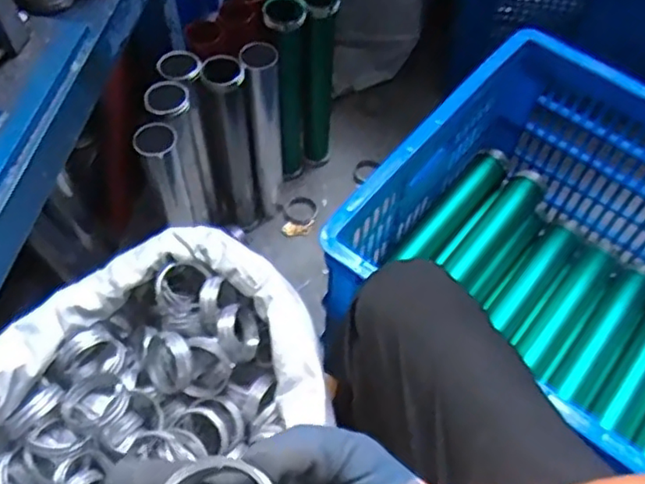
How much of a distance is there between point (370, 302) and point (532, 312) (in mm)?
610

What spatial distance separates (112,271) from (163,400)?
0.438ft

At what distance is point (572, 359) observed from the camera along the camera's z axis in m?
1.037

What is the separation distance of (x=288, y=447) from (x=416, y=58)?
1.098m

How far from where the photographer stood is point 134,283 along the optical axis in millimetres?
606

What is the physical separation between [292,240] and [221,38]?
39.2 cm

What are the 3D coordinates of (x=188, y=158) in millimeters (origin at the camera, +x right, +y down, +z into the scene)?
(-190, -119, 882)

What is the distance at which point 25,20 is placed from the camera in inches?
24.76

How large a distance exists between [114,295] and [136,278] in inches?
1.03

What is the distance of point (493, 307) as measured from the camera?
42.23 inches

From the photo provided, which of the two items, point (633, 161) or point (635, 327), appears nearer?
point (633, 161)

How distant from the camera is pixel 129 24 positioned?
738mm

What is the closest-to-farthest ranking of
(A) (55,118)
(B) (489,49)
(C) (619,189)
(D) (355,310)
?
(D) (355,310) < (A) (55,118) < (C) (619,189) < (B) (489,49)

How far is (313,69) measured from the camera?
1.011 metres

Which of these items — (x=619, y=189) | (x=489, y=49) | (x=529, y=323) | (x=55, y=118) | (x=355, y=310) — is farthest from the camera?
(x=489, y=49)

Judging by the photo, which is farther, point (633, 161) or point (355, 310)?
point (633, 161)

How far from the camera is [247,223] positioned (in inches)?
44.63

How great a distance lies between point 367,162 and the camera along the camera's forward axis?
1203 millimetres

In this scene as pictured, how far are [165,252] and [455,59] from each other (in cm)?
82.7

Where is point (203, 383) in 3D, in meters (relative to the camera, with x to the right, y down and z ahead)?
(-0.117, 0.139, 0.614)

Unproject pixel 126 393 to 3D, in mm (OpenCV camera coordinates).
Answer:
(-178, 138, 564)

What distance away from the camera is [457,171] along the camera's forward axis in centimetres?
95.5

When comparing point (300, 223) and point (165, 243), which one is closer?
point (165, 243)
